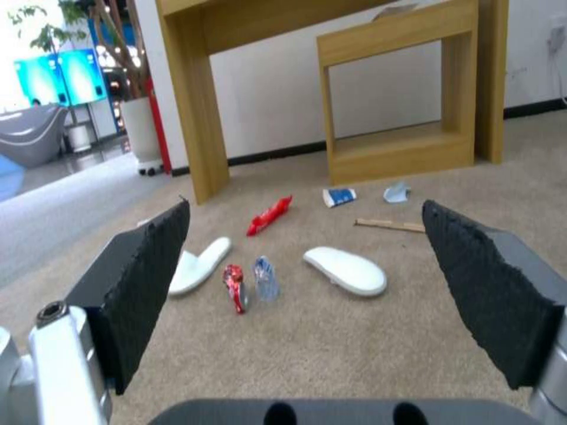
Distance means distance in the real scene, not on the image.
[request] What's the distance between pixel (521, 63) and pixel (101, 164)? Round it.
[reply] 14 feet
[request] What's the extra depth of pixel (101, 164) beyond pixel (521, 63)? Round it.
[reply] 7 feet
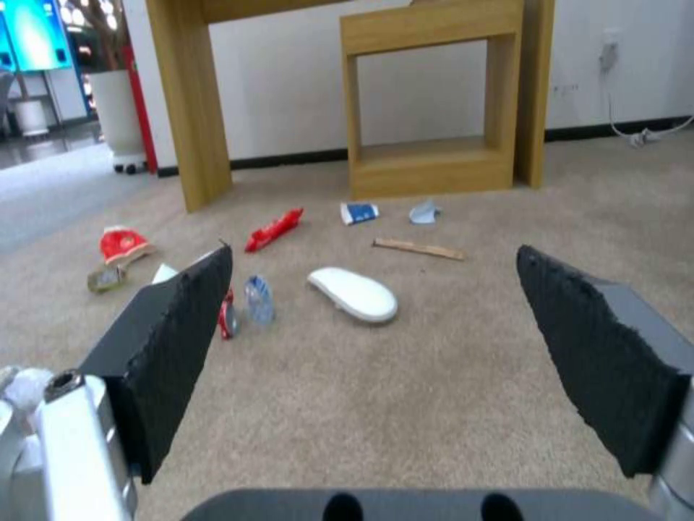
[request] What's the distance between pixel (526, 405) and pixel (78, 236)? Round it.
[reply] 5 feet
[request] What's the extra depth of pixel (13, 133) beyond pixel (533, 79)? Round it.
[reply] 14 feet
